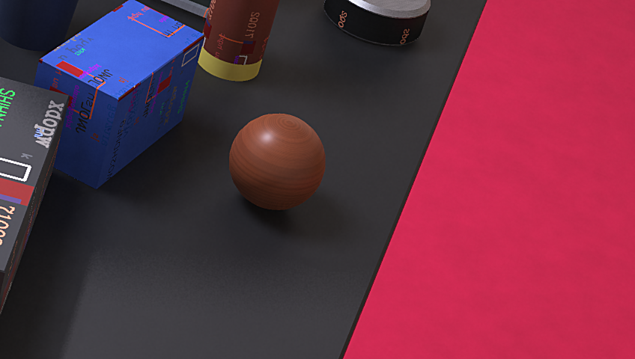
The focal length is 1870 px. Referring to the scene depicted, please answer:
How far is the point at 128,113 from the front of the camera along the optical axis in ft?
4.102

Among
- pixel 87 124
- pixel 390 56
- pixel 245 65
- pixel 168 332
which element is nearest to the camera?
pixel 168 332

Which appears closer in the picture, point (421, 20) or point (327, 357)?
point (327, 357)

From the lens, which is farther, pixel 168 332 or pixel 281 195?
pixel 281 195

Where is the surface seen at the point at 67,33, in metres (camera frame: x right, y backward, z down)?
(-0.190, -1.417, -0.111)

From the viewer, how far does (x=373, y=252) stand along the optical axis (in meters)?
1.290

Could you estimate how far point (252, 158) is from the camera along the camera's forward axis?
1.259 metres

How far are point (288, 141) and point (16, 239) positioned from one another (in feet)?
0.776

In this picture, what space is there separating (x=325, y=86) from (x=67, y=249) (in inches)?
12.86

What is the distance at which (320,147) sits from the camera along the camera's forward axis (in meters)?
1.276

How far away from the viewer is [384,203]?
1343mm

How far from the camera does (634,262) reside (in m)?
2.877

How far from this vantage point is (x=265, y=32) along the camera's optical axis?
4.632 ft

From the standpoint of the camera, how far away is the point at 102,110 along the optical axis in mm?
1231

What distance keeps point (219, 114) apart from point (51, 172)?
170 millimetres

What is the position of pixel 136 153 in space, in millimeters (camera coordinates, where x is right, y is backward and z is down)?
(-126, -1303, -18)

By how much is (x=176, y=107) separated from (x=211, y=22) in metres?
0.103
